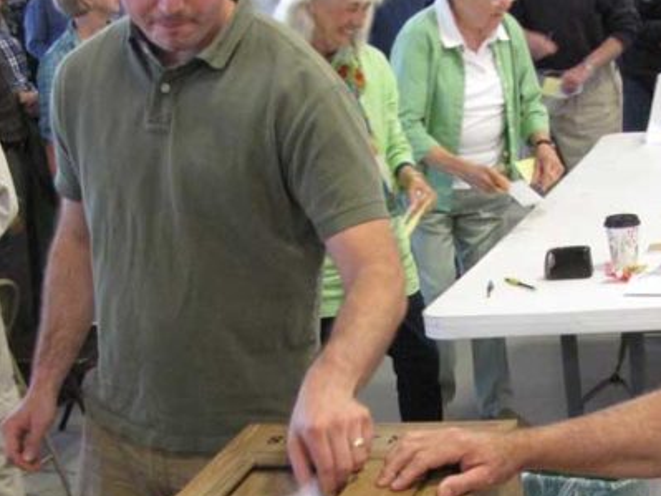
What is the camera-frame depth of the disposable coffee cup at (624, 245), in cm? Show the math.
Opposite edges: (622, 212), (622, 279)
True span across the line of sight ≈ 16.4 cm
Span in pixels = 279 - 212 = 67 px
Focal length ≈ 1270 px
Depth = focal length * true span / span in pixels = 1270 * 16.4 / 67 = 310.9 cm
